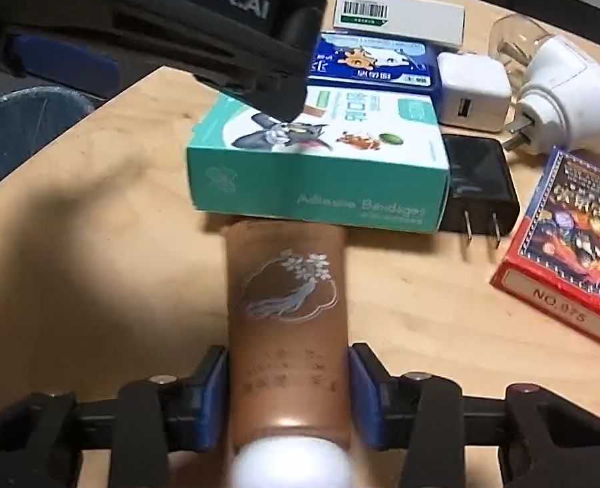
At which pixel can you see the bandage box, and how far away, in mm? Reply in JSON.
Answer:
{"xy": [316, 164], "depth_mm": 179}

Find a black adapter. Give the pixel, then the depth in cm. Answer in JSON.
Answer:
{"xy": [479, 179], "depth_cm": 20.1}

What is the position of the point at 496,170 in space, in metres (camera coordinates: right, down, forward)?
(0.087, -0.032, 0.204)

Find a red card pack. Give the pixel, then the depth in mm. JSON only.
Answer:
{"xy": [576, 239], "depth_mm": 181}

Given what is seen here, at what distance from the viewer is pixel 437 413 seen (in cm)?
8.2

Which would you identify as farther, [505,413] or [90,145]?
[90,145]

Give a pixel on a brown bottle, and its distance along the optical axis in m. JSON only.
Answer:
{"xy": [285, 304], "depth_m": 0.154}

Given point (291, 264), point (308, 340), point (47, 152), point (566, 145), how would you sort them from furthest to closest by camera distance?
point (47, 152) > point (566, 145) > point (291, 264) > point (308, 340)

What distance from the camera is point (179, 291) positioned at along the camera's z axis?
18.9 centimetres

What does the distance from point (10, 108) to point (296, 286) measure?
50.4 centimetres

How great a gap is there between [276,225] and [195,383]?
9.4 cm

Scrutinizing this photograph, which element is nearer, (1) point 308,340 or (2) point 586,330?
(1) point 308,340

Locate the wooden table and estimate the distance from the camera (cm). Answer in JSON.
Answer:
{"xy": [82, 239], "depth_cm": 20.6}

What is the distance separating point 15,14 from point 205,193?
125 millimetres

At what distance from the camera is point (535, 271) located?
0.17 m

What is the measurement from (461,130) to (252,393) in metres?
0.20

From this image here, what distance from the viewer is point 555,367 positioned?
0.542 feet

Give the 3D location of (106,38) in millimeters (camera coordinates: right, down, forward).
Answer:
(-37, -39, 84)

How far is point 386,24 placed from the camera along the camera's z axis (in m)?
0.26

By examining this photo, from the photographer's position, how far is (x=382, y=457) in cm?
14.6

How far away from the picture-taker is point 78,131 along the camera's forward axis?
26.0cm

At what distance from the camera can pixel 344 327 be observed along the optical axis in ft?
0.50
